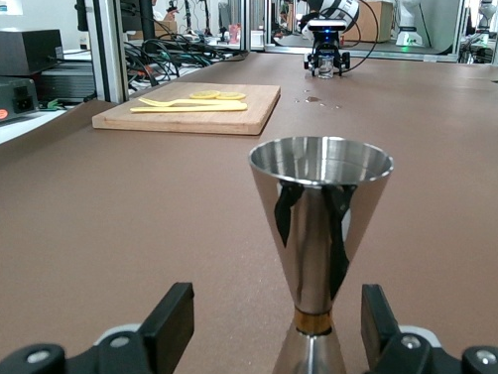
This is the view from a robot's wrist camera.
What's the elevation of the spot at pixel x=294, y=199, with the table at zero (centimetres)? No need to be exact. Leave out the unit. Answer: 11
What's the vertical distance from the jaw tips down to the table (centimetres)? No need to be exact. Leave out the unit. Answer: 5
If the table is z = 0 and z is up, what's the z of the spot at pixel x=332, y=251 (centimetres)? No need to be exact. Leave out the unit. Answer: 9
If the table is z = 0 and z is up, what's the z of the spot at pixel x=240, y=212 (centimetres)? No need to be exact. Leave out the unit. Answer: 0
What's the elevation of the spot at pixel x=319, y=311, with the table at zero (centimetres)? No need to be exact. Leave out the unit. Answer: 6
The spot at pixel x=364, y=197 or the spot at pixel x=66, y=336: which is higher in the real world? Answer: spot at pixel x=364, y=197
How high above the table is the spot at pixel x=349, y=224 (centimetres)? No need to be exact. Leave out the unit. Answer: 10
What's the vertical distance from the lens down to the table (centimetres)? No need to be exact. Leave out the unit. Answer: 16
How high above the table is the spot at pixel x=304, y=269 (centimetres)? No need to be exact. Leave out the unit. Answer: 8
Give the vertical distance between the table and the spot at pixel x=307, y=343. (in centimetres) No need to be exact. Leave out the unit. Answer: 5
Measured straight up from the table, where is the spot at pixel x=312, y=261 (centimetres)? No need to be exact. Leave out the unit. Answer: 9
